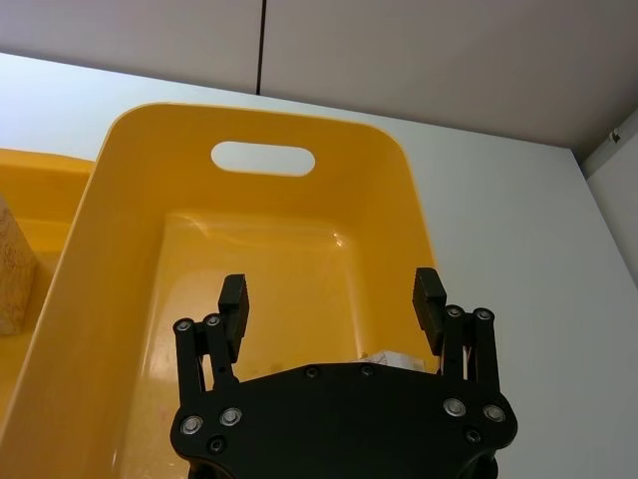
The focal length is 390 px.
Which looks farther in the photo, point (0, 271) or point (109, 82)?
point (109, 82)

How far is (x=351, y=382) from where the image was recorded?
117mm

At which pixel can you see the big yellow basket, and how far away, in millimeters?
(130, 199), 263 millimeters

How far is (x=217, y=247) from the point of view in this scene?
33.4 cm

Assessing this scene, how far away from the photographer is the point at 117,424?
9.61 inches

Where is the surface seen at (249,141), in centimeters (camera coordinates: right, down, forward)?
(-5.0, -6.8, 27.4)

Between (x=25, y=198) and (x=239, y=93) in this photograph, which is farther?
(x=239, y=93)

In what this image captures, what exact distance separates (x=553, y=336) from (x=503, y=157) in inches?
8.71

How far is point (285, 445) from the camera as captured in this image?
0.329 ft

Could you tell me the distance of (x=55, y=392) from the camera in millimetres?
174

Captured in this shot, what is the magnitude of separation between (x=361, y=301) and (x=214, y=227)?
142mm

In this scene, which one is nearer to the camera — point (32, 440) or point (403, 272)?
point (32, 440)

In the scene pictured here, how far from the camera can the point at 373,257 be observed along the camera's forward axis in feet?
1.059

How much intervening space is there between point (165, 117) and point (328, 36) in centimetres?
21.5

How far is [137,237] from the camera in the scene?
11.03 inches

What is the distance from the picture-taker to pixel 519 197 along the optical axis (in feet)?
1.430

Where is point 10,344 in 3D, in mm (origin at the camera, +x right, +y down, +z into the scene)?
(-207, 71, 259)
